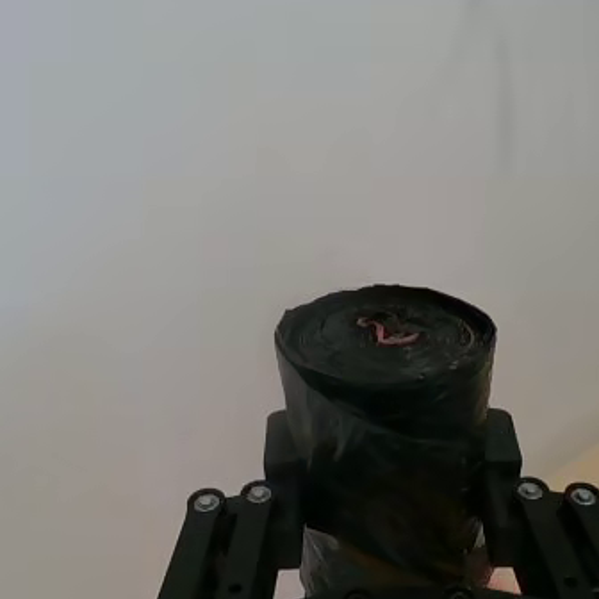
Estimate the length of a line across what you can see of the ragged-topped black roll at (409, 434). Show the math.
Actual span ≈ 4.2 cm
Opposite edges: (295, 442), (482, 430)
Span in the image = √((482 − 295)² + (442 − 430)²) = 187 px
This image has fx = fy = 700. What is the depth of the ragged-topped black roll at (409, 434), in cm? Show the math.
Distance = focal length × actual span ÷ span in the image = 700 × 4.2 ÷ 187 = 15.7 cm
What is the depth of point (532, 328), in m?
0.59
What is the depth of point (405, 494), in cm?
15.2
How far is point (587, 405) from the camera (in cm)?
66.2
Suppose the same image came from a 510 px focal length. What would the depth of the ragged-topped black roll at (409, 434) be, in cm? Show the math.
Distance = focal length × actual span ÷ span in the image = 510 × 4.2 ÷ 187 = 11.5 cm
